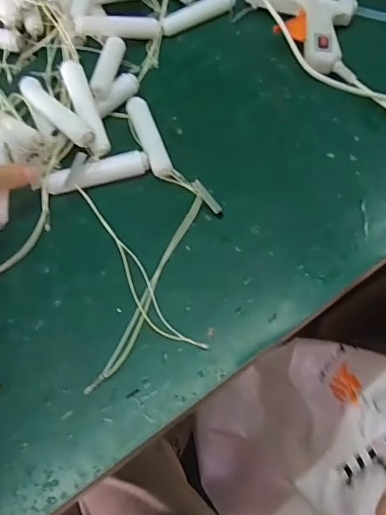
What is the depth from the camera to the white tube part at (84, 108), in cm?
42.4
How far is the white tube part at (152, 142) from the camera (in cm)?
43.5
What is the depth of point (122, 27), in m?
0.481
